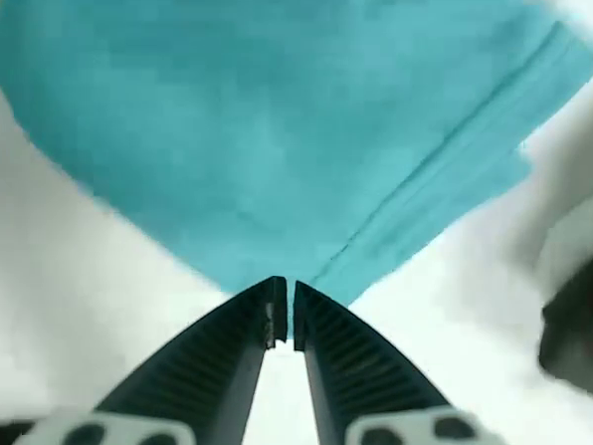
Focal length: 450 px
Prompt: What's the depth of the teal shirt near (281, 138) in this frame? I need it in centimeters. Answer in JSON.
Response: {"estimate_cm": 18.5}

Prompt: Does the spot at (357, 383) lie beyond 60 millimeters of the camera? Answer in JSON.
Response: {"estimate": true}

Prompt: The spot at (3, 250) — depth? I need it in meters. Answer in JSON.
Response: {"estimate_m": 0.214}

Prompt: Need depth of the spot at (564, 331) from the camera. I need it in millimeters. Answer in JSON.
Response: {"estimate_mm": 170}

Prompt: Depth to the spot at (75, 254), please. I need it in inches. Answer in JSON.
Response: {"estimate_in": 8.4}

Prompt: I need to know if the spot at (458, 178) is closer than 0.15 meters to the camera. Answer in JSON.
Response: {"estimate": false}

